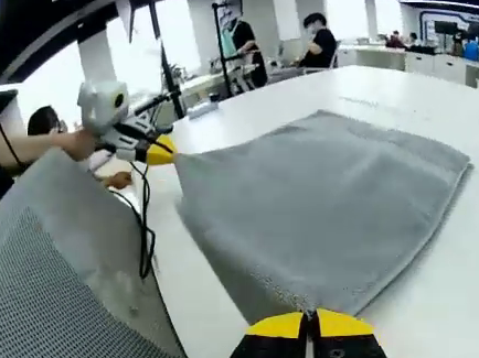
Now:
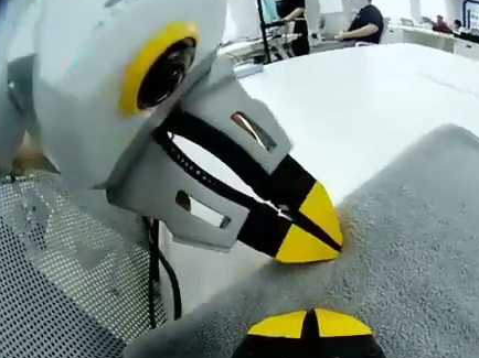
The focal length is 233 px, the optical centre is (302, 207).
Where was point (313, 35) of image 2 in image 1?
[273, 63]
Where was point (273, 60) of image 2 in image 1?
[233, 92]
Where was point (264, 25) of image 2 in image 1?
[224, 59]
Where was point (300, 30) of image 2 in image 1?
[257, 60]
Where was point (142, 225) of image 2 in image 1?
[136, 219]
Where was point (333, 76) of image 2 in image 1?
[270, 109]
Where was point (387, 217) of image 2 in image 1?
[272, 194]
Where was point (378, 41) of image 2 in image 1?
[330, 65]
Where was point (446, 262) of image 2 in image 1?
[302, 211]
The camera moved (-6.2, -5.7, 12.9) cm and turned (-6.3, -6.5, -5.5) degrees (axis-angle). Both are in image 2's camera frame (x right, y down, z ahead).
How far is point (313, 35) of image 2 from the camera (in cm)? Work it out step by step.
Match in image 1: (273, 63)
Lens distortion: too large to triangulate
Depth by eye: about 295.7 cm
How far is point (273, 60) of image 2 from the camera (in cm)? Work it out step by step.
Match in image 1: (233, 92)
Lens distortion: too large to triangulate
Depth by eye: about 190.7 cm
